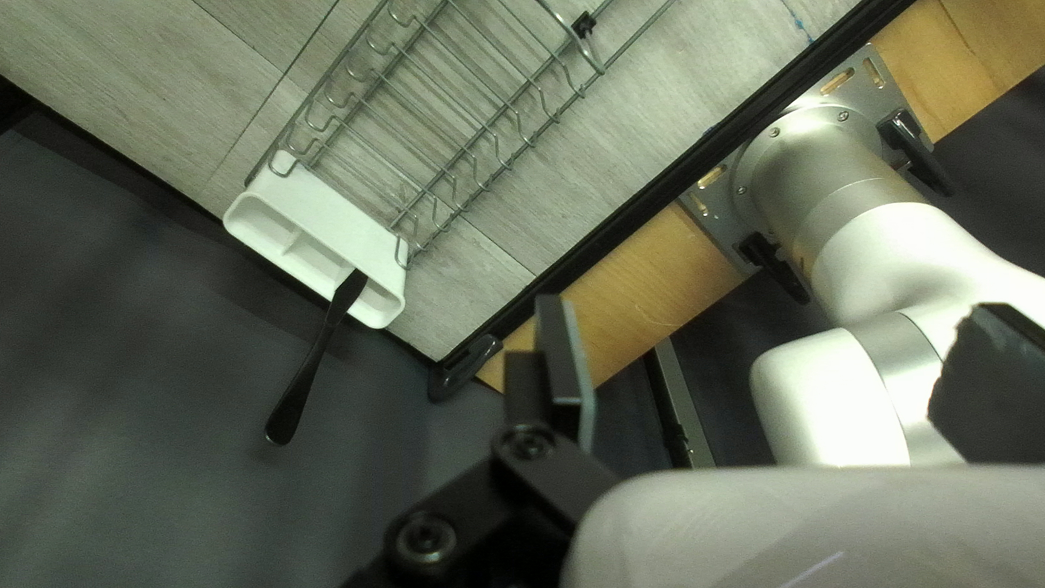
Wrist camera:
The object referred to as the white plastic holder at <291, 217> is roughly 5.8 in long.
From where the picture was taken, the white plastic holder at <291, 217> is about 20.0 in away.
